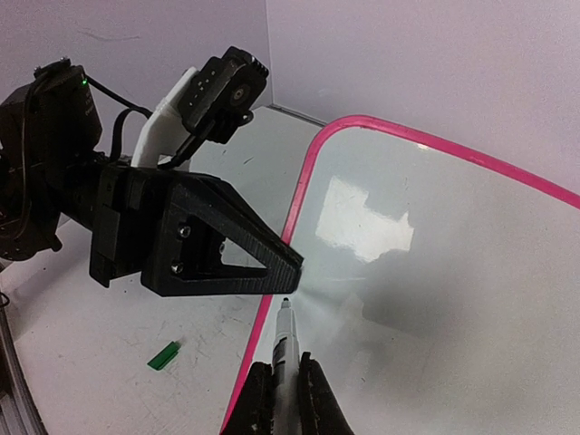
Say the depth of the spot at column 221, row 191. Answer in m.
Roughly 0.169 meters
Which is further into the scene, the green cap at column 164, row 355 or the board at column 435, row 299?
The green cap
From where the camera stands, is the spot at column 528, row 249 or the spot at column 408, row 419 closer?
The spot at column 528, row 249
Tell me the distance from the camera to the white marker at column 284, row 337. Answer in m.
Roughly 0.106 meters
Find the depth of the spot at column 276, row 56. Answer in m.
Roughly 0.688 meters
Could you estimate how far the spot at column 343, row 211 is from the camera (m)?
Roughly 0.135 meters
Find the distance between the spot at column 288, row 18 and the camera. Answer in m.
Roughly 0.597 meters
